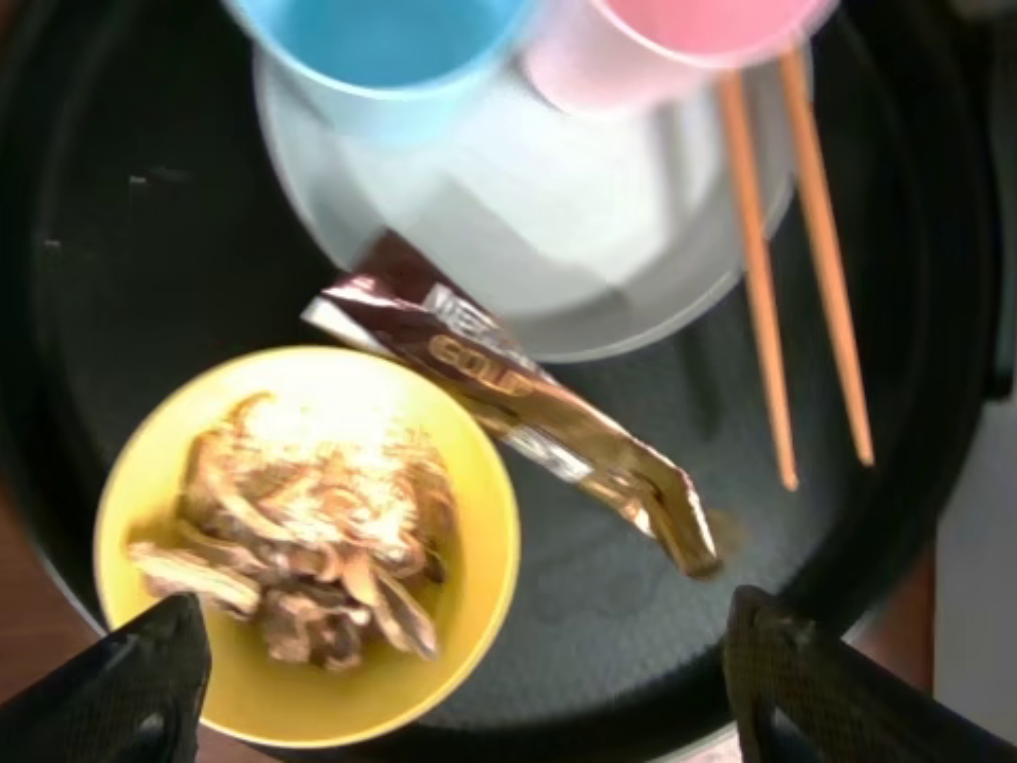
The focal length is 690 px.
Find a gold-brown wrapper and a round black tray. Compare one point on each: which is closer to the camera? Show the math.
Gold-brown wrapper: at (397, 310), depth ~ 20.7 cm
Round black tray: at (143, 268), depth ~ 23.3 cm
Depths: 20.7 < 23.3
Closer to the camera: gold-brown wrapper
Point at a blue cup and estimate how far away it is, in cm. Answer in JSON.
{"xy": [416, 73], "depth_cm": 16.2}
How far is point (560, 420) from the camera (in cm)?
22.2
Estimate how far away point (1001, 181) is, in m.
0.26
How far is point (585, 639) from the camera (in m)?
0.27
